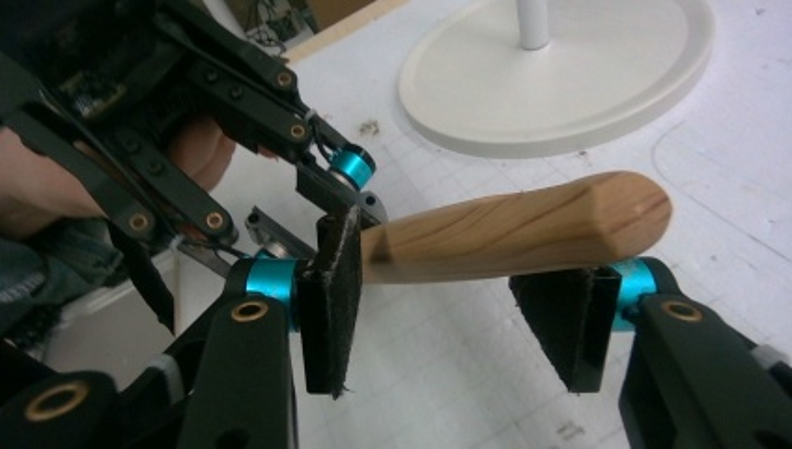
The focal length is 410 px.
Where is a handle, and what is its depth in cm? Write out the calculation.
Location: (505, 232)
Endpoints: (508, 194), (524, 274)
Apparent size = √((524 − 508)² + (274 − 194)²) = 82 px
Actual size ≈ 1.6 cm
Distance from the camera = focal length × actual size ÷ apparent size = 410 × 1.6 ÷ 82 = 8.0 cm
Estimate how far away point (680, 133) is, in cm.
21.6
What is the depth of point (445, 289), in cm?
20.5
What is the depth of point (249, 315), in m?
0.070
